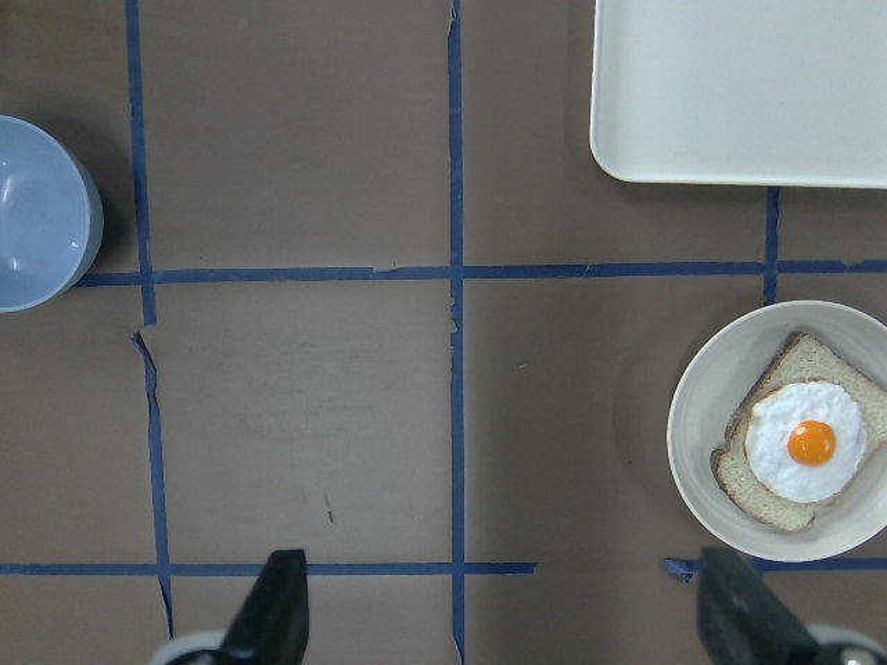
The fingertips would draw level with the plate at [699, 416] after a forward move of 33 cm.
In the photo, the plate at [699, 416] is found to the right of the gripper.
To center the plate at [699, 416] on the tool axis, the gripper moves 18 cm right and 4 cm down.
